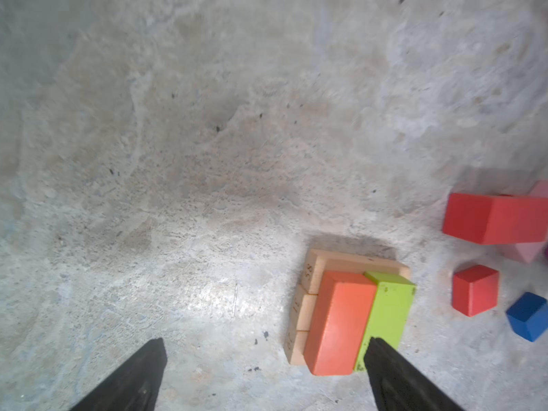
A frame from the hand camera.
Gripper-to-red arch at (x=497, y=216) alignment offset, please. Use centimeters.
15.2 centimeters to the right, then 2.1 centimeters up
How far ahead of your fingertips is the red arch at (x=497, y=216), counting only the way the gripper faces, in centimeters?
about 7.2 centimeters
